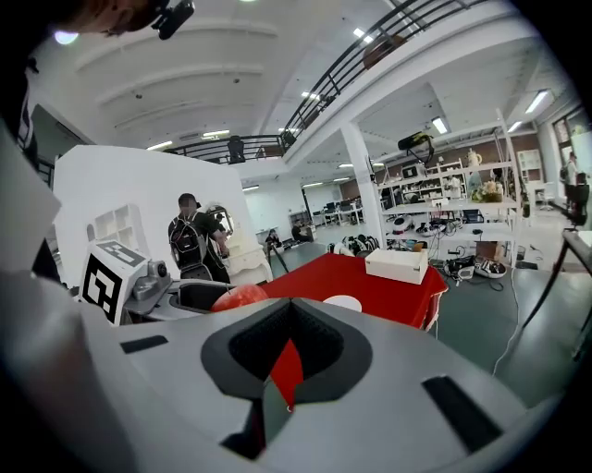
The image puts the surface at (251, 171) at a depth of three hundred fifty-nine centimetres.
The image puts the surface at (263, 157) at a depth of four hundred centimetres.
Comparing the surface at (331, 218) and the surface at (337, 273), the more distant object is the surface at (331, 218).
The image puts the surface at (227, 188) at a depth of two hundred ten centimetres.
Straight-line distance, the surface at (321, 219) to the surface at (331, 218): fifty-eight centimetres.
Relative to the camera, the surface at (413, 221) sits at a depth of two hundred one centimetres.
